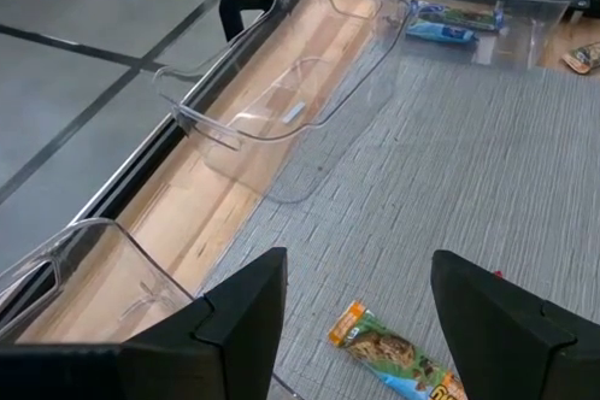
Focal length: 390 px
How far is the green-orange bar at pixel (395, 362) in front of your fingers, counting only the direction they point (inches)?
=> About 5.5in
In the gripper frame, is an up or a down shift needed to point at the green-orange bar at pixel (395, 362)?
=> Down
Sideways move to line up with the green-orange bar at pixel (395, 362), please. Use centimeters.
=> 3.8cm to the right
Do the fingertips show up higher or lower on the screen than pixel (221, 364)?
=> Higher
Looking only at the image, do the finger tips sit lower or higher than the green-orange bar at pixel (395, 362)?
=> Higher
